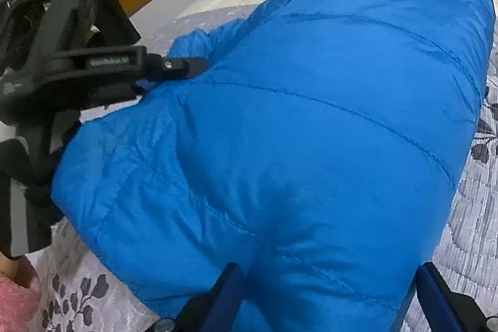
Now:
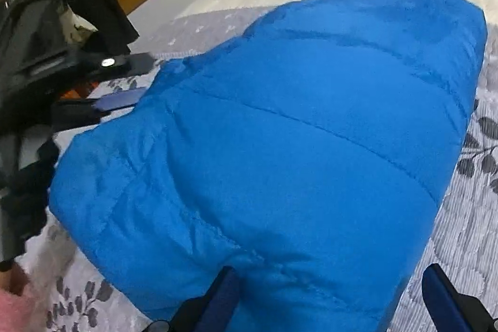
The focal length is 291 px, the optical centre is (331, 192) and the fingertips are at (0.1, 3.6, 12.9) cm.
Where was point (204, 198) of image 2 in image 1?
[212, 183]
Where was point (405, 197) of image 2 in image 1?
[419, 175]
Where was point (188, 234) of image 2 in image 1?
[197, 219]
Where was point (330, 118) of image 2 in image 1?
[341, 95]
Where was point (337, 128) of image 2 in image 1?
[348, 105]
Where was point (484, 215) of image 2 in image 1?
out of view
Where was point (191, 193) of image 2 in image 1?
[199, 179]
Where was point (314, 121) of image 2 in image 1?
[325, 98]
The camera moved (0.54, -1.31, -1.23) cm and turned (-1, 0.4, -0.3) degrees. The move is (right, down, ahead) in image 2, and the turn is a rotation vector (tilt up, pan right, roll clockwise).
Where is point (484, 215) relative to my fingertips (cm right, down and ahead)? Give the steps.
Match in image 1: out of view, so can't triangulate
Depth ≈ 18.6 cm
Right of the camera ≈ 10.9 cm
Down from the camera ≈ 1.7 cm
From the fingertips = (right, down, depth) - fingertips = (10.9, 1.7, 18.6) - (0.1, 3.6, 12.9) = (10.8, -1.9, 5.7) cm
Between the fingers? no
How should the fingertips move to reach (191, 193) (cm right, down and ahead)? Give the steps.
Match in image 1: (199, 179)
Lens distortion: too large to triangulate
Depth ≈ 12.8 cm
Right of the camera ≈ -6.7 cm
Down from the camera ≈ 0.1 cm
From the fingertips = (right, down, depth) - fingertips = (-6.7, 0.1, 12.8) - (0.1, 3.6, 12.9) = (-6.8, -3.5, -0.1) cm
Between the fingers? no
